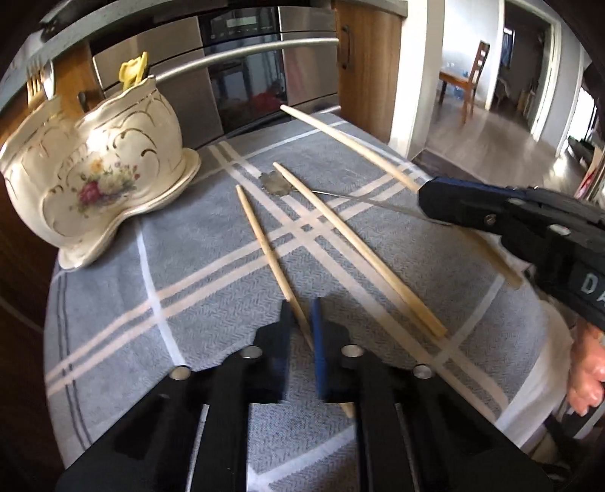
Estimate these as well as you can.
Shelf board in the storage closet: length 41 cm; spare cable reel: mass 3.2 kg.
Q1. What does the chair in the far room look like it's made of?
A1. It looks like it's made of wood.

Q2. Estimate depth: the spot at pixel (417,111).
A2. About 81.3 centimeters.

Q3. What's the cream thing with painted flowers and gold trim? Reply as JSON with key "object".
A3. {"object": "ceramic utensil holder"}

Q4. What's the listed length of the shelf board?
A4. 41 cm

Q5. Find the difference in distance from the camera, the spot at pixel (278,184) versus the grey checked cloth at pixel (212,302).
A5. About 5.8 centimeters.

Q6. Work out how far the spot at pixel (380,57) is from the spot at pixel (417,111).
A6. About 32.5 centimeters.

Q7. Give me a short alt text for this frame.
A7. A gripper reaches over a table with thin sticks on a patterned cloth and a floral ceramic holder nearby.

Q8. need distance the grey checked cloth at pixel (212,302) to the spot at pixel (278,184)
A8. About 11.2 centimeters.

